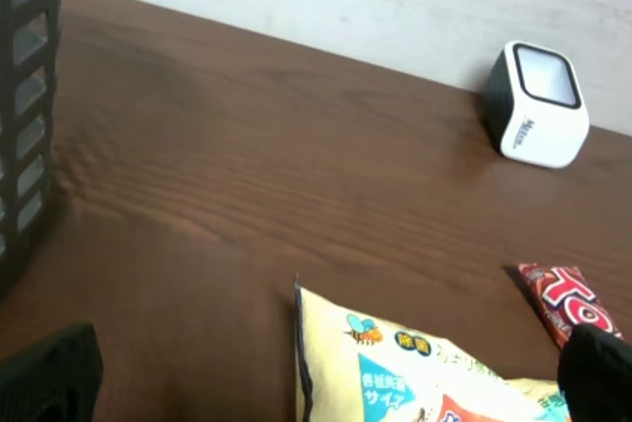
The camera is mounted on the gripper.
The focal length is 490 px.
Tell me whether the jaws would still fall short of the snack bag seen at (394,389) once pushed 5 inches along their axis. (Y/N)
N

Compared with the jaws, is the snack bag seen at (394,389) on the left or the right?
From what I can see, right.

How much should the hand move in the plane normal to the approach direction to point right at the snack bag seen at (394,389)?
It's 1.1 inches to the right and 3.7 inches down in the gripper's frame.

